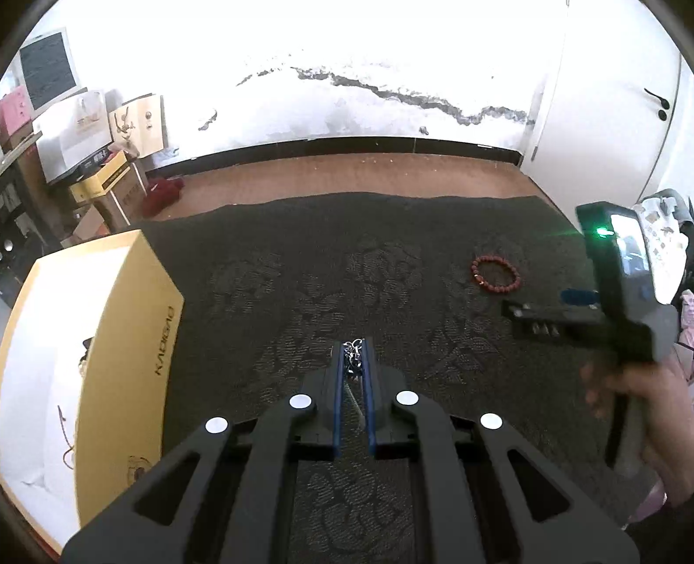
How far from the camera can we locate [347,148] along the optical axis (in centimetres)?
142.2

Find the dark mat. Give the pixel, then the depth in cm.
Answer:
(391, 268), 30.6 cm

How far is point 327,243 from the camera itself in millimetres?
331

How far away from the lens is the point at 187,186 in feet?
4.19

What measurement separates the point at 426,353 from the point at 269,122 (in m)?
1.46

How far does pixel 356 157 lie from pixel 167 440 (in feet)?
5.01

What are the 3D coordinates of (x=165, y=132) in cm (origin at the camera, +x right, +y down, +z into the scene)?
(-105.7, -86.8, 111.8)

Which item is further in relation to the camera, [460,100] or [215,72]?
[460,100]

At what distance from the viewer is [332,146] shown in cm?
139.9

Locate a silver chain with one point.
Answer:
[353,354]

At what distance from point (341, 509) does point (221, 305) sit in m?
0.23

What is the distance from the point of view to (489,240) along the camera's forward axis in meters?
0.34

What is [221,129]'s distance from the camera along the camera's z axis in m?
1.21

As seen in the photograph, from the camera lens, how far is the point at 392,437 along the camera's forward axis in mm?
67

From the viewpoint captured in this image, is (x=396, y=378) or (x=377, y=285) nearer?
(x=396, y=378)

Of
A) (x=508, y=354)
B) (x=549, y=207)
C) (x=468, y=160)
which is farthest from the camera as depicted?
(x=468, y=160)

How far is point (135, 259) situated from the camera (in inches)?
7.10

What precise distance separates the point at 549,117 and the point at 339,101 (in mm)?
1296

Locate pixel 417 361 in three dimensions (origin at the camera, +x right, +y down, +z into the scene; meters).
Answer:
(0.066, 0.074, 0.237)
